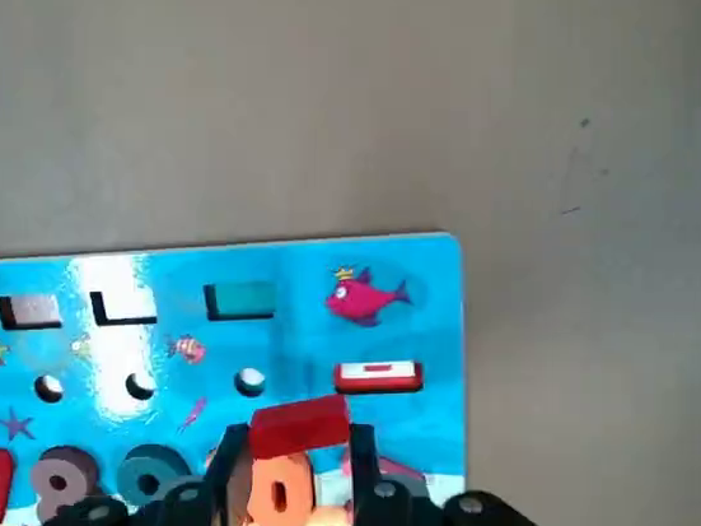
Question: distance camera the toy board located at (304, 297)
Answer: 176 mm

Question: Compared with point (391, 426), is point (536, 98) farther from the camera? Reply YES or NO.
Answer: NO

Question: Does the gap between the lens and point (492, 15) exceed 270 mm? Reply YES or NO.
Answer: NO

